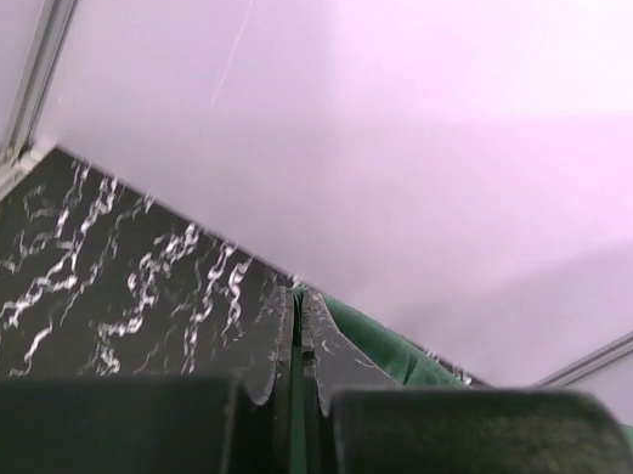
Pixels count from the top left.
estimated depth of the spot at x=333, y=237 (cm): 88.3
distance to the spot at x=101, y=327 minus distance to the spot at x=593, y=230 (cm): -19.0
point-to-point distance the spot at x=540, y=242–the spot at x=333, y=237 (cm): 37.2
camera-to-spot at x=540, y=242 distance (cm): 85.5
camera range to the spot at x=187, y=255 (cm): 81.8
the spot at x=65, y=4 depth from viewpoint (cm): 62.5
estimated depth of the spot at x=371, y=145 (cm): 75.4
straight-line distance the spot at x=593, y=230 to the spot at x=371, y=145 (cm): 42.5
